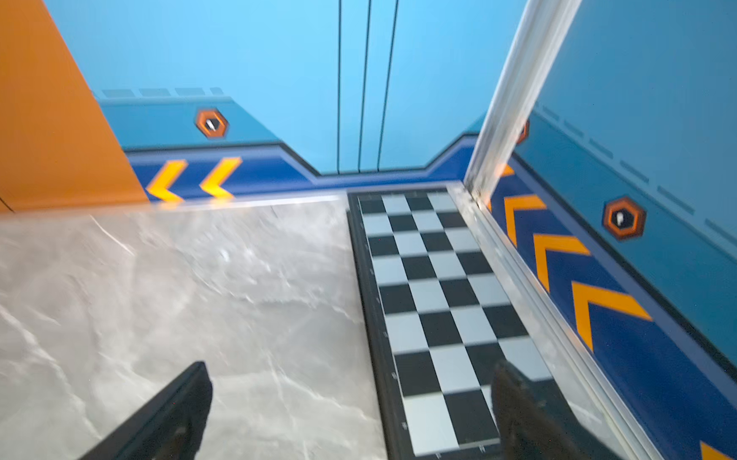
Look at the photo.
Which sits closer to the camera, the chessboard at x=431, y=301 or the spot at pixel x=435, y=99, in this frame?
That would be the chessboard at x=431, y=301.
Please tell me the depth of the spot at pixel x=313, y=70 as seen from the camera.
About 15.0 in from the camera.
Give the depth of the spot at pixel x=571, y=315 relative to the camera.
Close to 16.1 in.
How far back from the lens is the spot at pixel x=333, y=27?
The camera is 13.8 in from the spot at pixel x=333, y=27.
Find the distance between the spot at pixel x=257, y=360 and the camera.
Depth: 11.6 in.
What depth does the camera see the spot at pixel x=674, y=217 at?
11.5 in, roughly.
